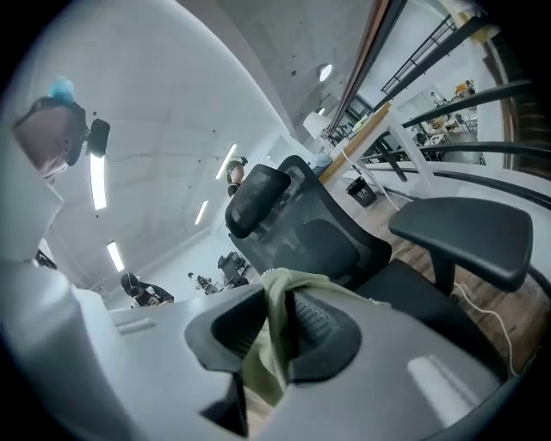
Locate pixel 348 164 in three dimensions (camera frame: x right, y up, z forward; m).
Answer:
(0.306, 0.235, 0.480)

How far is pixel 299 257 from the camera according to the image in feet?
1.564

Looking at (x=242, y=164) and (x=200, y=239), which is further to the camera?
(x=200, y=239)

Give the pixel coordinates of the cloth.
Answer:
[274,332]

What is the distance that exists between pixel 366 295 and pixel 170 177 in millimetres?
4494

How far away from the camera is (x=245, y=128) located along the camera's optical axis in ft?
12.905

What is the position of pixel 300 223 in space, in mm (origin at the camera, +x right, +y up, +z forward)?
(95, -10, 476)

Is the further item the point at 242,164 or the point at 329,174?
the point at 242,164

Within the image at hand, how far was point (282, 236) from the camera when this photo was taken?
0.513 meters

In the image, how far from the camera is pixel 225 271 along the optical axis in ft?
7.785

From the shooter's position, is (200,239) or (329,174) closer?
(329,174)

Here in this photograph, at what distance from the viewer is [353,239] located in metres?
0.379

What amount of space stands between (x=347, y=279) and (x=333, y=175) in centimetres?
41.8

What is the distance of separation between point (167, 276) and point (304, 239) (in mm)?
5323

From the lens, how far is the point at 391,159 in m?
0.821

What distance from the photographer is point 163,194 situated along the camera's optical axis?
3148mm

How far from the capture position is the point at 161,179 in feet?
9.051

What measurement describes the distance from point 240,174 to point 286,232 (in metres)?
1.114
